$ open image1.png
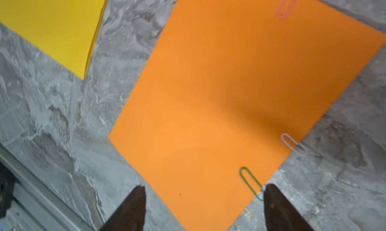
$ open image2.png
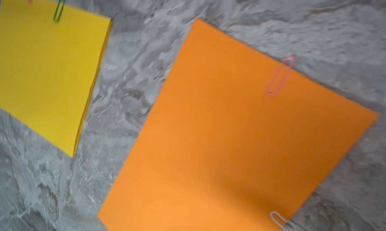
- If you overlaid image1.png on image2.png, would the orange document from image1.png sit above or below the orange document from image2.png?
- Above.
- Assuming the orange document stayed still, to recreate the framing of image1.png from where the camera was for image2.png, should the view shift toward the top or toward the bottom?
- Toward the bottom.
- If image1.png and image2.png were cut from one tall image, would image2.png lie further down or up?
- Up.
